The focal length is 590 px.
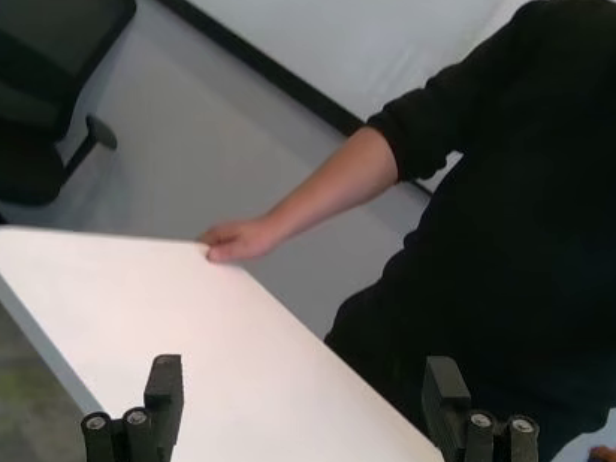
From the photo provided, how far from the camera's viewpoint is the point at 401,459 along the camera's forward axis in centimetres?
62.5

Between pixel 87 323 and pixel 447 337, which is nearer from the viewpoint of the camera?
pixel 87 323

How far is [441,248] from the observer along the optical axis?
839mm

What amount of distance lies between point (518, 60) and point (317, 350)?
0.484 metres

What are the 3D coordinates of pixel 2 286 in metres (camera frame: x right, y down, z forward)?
(-0.245, 0.044, 0.455)

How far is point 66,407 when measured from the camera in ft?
5.035

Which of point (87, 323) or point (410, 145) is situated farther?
point (410, 145)

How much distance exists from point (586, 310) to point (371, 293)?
0.330m

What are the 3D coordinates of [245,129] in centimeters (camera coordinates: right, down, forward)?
(-17.6, -28.7, 164.9)

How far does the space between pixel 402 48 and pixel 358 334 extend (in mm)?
831

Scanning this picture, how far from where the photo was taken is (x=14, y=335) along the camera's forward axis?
1641 mm

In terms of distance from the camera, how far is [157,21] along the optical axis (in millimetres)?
1815

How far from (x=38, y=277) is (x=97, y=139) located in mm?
1256

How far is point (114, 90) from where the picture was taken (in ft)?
6.156

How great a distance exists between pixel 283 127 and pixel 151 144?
0.460 meters

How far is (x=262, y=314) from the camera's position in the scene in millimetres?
741

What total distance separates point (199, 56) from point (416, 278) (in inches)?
45.28

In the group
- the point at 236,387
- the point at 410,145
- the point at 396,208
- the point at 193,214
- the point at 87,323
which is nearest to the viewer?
the point at 87,323

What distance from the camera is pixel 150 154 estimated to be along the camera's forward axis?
1.795m

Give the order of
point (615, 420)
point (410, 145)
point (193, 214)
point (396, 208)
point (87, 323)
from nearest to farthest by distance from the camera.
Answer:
point (87, 323), point (410, 145), point (615, 420), point (396, 208), point (193, 214)

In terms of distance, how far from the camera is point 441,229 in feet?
2.768

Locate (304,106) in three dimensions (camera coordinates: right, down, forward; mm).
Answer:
(-12, -333, 1577)
